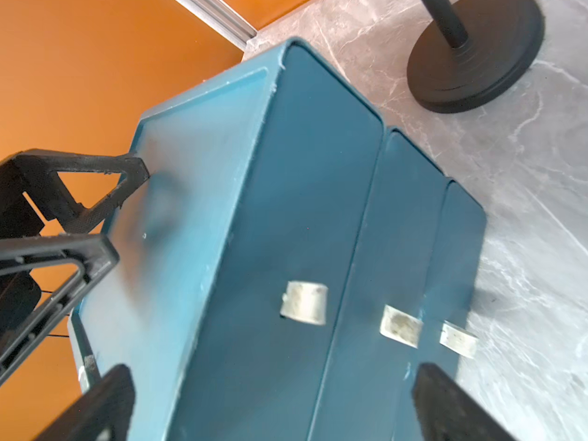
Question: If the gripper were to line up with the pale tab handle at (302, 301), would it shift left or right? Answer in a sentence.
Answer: Relative to the end effector, the pale tab handle at (302, 301) falls on the right.

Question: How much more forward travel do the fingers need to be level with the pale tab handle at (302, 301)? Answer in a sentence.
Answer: For the fingertips to be even with the pale tab handle at (302, 301), the arm must advance 1.3 in.

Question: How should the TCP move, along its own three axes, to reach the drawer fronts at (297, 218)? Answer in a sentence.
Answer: The fingertips will meet the drawer fronts at (297, 218) after a gripper-frame move of 0.3 in to the right, 0.9 in up and 2.1 in forward.

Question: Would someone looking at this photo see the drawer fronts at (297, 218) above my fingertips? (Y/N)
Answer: Y.

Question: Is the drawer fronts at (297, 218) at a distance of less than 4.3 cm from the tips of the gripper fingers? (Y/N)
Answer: N.

